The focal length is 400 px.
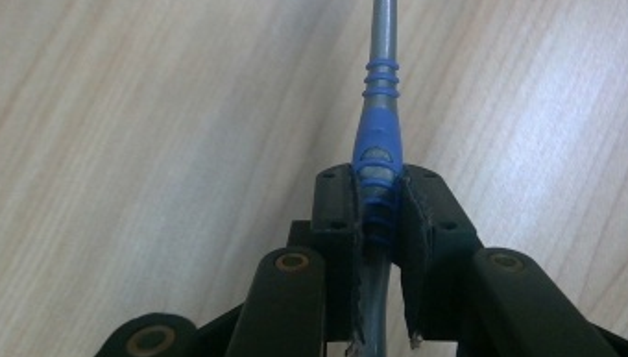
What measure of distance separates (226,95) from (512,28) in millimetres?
104

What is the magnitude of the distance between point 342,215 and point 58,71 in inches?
5.32

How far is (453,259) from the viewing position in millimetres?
76

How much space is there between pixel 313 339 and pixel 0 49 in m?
0.174

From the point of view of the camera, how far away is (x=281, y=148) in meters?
0.145

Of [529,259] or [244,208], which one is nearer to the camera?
[529,259]

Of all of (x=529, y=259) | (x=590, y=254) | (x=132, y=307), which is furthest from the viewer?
(x=132, y=307)

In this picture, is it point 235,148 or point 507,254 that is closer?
point 507,254

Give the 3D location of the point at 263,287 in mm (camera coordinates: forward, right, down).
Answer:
(67, -8, 18)

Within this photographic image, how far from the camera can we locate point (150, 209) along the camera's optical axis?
15.1cm

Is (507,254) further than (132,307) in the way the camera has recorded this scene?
No

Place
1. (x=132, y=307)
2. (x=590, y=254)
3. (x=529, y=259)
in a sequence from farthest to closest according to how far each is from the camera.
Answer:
1. (x=132, y=307)
2. (x=590, y=254)
3. (x=529, y=259)

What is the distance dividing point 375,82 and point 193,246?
90 mm

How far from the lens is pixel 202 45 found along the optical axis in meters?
0.150

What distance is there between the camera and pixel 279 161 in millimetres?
145

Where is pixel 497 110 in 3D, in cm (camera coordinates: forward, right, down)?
(13.6, 6.4, -2.4)

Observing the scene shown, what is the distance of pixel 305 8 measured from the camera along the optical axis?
14.6cm

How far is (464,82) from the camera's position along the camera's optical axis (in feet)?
0.452

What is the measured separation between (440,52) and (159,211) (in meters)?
0.116

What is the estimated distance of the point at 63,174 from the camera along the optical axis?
0.510 ft

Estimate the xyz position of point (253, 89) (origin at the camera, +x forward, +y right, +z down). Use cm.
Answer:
(14.7, -2.1, -3.2)

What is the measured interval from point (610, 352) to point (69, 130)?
17.3cm

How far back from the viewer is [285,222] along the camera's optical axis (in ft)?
0.472
